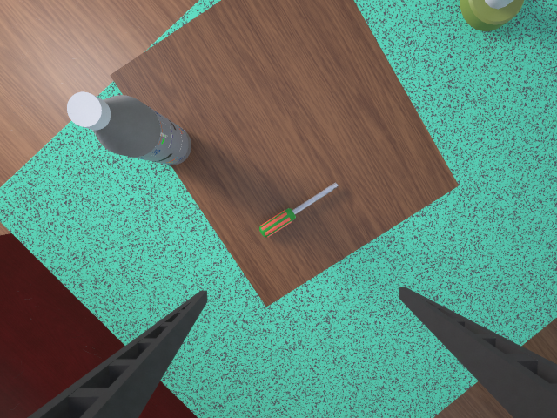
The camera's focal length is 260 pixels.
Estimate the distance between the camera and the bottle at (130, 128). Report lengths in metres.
around 0.266 m
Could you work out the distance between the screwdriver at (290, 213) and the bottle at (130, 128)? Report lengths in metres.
around 0.245 m
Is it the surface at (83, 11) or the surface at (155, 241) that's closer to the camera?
the surface at (155, 241)
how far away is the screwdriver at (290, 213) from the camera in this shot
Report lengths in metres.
around 0.417 m
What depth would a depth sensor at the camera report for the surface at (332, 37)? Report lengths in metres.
around 0.415 m
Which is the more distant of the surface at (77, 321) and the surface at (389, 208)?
the surface at (77, 321)
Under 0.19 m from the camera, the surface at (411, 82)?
no
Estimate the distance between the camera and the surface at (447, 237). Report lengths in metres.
around 0.449 m
